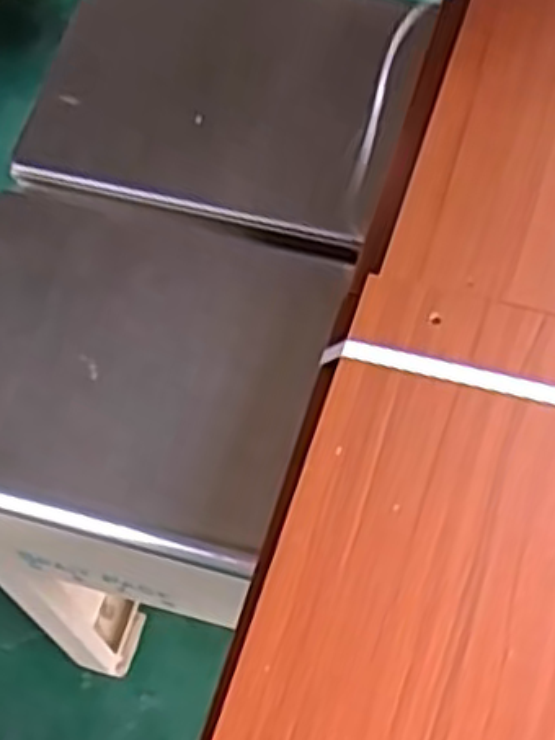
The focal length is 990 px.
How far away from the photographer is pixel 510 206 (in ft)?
2.436

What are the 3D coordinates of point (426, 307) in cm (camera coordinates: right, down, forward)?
(10.3, -3.9, 70.8)

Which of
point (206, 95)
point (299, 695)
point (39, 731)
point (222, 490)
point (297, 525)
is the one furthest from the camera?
point (39, 731)

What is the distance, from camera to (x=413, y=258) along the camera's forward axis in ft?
2.399

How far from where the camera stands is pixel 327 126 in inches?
34.52

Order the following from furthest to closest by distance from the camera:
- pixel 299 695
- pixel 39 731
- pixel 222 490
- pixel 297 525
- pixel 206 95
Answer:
pixel 39 731 > pixel 206 95 > pixel 222 490 > pixel 297 525 > pixel 299 695

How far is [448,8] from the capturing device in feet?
2.881

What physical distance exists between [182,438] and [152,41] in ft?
1.248

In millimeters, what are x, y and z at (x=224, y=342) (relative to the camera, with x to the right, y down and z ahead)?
(-41, -18, 786)

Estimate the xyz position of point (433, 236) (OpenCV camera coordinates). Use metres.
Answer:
(0.110, -0.090, 0.738)

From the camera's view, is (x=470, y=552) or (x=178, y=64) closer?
(x=470, y=552)

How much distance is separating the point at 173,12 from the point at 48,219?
0.751ft

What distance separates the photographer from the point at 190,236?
836 millimetres

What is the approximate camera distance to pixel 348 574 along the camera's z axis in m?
0.606

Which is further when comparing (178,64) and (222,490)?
(178,64)

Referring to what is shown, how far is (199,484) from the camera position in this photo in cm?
74.4

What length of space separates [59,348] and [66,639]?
1.810 ft

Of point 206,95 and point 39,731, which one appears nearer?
point 206,95

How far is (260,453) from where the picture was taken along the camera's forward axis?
746 millimetres

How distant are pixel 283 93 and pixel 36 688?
94.4 centimetres

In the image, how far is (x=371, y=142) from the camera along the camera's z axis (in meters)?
0.784

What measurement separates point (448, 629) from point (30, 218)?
48.7cm

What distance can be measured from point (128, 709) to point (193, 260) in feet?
2.771
